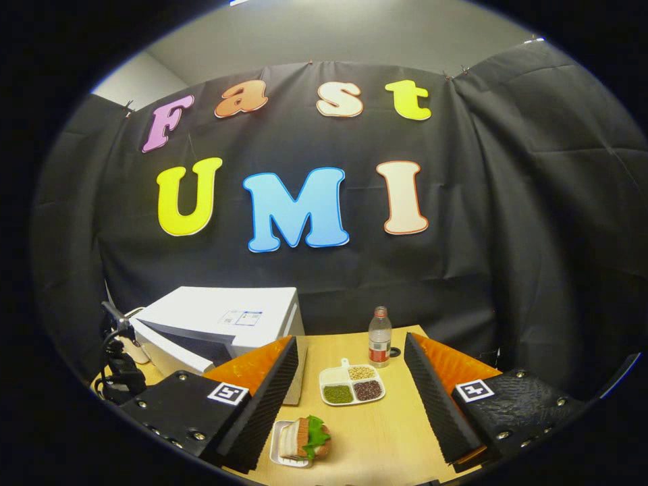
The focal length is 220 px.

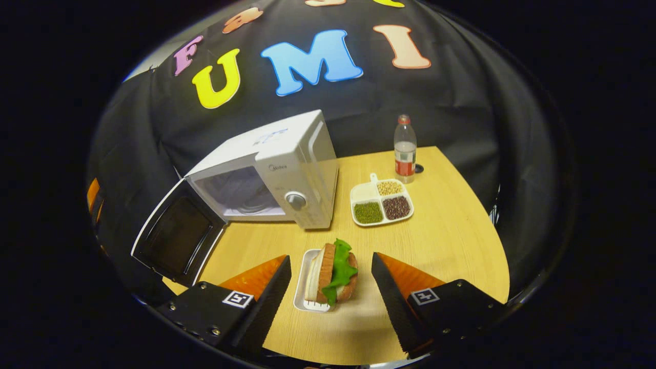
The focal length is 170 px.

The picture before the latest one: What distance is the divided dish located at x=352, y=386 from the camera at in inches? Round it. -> 16
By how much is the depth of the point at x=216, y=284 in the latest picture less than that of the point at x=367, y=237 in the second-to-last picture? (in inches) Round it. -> 16
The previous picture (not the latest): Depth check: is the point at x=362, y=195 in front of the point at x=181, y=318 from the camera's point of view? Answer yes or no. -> No
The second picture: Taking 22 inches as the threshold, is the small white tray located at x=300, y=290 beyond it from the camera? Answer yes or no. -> No
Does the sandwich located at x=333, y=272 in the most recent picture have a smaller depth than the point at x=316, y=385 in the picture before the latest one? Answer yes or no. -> Yes
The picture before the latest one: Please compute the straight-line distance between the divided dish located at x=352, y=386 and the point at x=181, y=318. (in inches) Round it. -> 18
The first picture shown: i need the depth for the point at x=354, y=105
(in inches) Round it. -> 27
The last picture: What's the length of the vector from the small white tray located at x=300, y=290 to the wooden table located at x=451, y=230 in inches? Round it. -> 14
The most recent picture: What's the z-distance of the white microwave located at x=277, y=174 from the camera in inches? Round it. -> 11
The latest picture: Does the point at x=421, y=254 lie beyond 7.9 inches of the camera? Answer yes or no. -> Yes
